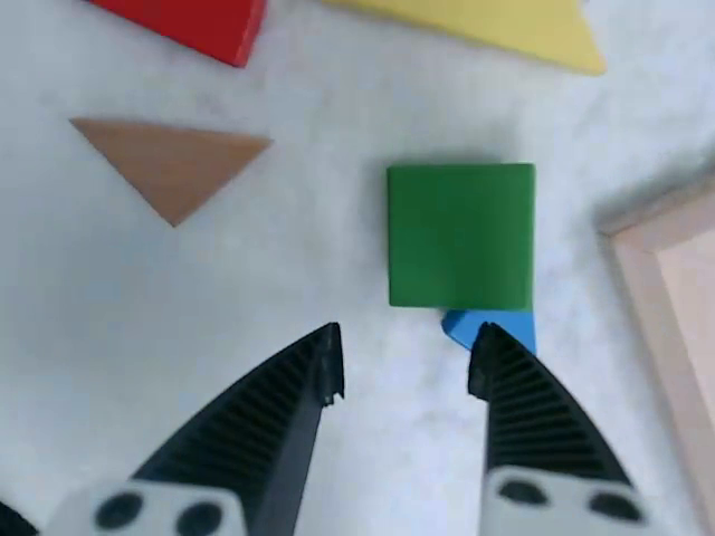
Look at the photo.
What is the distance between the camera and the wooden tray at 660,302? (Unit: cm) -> 14.7 cm
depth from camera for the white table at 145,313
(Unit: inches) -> 5.7 in
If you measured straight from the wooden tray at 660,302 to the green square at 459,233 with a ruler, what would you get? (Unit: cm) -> 6.9 cm
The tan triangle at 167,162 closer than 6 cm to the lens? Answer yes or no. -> No
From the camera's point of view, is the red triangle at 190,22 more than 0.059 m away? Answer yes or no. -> Yes
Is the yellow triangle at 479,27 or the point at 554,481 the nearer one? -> The point at 554,481
